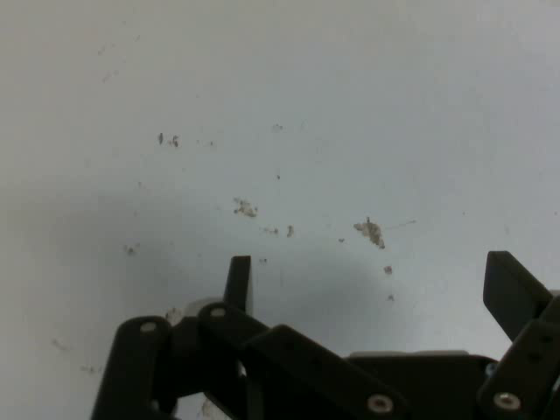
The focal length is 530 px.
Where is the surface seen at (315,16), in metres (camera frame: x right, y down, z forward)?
(0.017, -0.096, 0.263)

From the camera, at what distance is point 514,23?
0.259m

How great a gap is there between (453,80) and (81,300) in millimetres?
198

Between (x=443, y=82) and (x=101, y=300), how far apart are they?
0.186 metres

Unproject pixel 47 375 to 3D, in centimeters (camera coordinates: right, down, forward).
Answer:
(-9.9, 7.1, 22.7)

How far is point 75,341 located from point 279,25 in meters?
0.174

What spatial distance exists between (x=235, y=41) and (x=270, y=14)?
2.3 centimetres

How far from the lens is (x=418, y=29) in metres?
0.259

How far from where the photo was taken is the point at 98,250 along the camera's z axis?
0.782 feet

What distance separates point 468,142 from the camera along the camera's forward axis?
0.803ft

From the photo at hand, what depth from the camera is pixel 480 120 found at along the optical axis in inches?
9.74

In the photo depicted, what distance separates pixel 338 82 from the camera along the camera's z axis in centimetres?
25.4

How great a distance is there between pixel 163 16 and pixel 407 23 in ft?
0.394

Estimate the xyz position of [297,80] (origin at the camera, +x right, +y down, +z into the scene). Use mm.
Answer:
(8, -62, 254)

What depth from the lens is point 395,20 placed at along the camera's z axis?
0.855 ft

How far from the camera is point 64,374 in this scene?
226 millimetres

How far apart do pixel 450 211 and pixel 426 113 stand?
4.8cm

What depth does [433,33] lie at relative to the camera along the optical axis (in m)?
0.259
